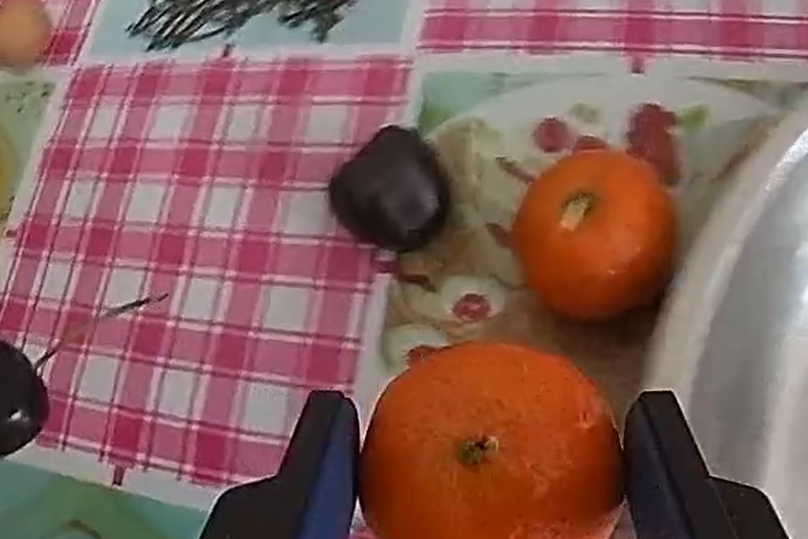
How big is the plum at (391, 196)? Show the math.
True size ≈ 2.8 cm
Endpoints: (352, 236), (436, 152)
Size in pixels = sqrt((436 - 352)^2 + (236 - 152)^2) = 119 px
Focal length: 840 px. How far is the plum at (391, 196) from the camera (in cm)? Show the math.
Distance from the camera = focal length * true size / size in pixels = 840 * 2.8 / 119 = 19.8 cm
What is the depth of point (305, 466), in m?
0.098
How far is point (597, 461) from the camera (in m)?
0.114
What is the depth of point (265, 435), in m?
0.195
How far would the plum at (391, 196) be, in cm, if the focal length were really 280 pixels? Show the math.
Distance from the camera = focal length * true size / size in pixels = 280 * 2.8 / 119 = 6.6 cm
